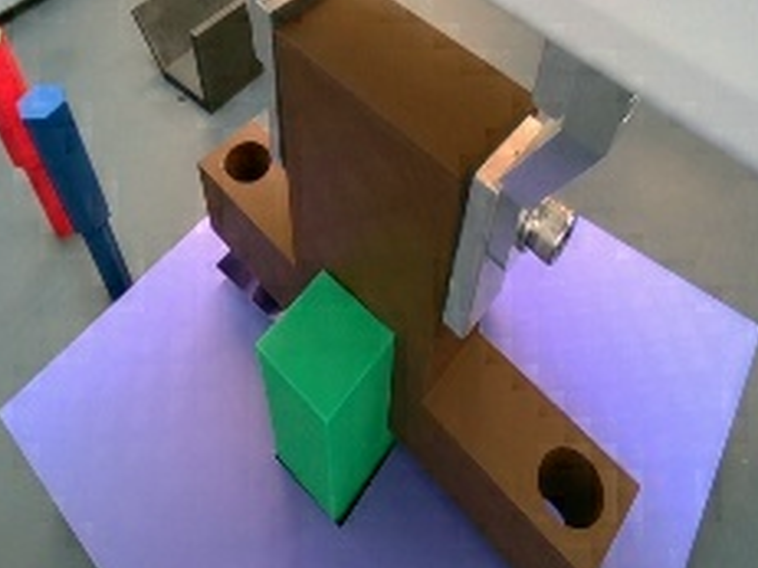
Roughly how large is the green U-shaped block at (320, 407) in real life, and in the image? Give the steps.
True size: about 5.6 cm
Edge pixels: (280, 453), (389, 330)
Apparent size = sqrt((389 - 280)^2 + (453 - 330)^2) = 164 px
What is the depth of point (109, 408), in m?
0.209
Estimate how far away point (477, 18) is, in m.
0.447
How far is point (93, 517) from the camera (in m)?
0.187
